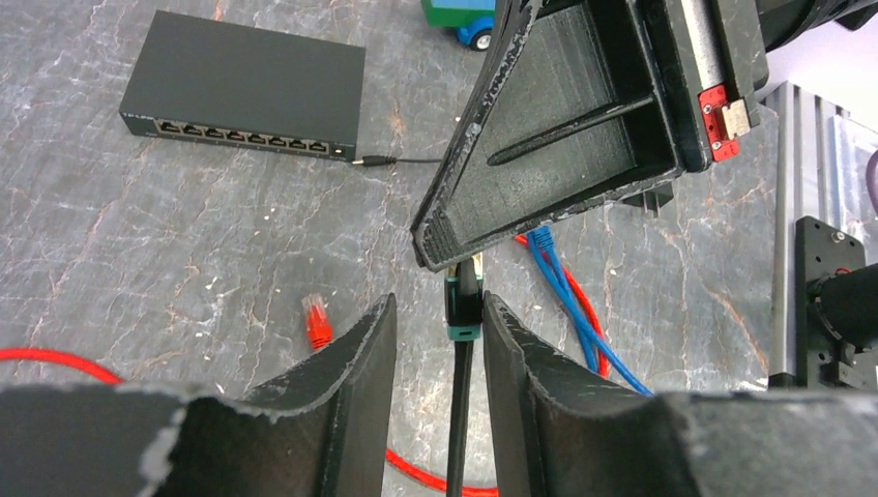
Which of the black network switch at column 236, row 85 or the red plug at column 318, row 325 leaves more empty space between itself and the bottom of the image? the black network switch
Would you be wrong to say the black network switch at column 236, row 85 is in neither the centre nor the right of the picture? no
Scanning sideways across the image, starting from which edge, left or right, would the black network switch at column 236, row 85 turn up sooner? left
